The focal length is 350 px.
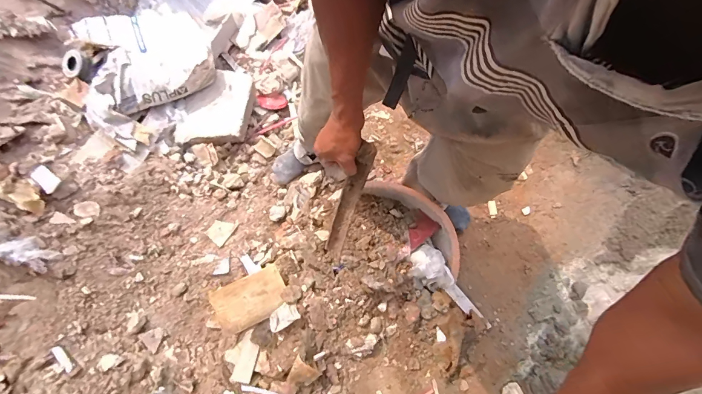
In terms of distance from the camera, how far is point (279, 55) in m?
1.336

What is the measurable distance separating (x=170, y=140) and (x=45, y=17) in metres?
0.480

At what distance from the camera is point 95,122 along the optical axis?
39.60 inches

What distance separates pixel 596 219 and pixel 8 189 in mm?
1639

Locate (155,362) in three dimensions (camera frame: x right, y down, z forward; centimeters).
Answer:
(-51.7, 43.7, 93.7)

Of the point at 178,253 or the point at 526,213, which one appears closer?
the point at 178,253

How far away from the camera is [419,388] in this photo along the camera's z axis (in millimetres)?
997

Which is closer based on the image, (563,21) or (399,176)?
(563,21)

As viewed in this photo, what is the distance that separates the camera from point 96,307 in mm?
940

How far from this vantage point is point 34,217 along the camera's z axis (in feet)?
2.908

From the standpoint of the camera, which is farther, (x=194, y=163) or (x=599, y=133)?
(x=194, y=163)

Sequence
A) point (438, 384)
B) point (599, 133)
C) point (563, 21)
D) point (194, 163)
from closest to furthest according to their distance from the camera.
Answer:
point (563, 21)
point (599, 133)
point (438, 384)
point (194, 163)

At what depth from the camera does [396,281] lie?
990 millimetres

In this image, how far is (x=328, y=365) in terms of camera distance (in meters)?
1.004

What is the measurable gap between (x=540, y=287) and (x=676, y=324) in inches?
33.99

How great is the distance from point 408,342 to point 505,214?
51.9 cm

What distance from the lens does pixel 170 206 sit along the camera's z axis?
41.92 inches

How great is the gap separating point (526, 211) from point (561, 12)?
42.59 inches

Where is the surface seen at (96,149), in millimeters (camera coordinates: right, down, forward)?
(-726, -136, 1013)

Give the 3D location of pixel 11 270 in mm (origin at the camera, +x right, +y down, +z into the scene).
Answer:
(-807, 175, 844)

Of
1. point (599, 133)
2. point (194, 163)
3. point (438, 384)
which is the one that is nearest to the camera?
point (599, 133)

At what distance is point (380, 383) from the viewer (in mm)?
1016

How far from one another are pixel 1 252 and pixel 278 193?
0.678 metres
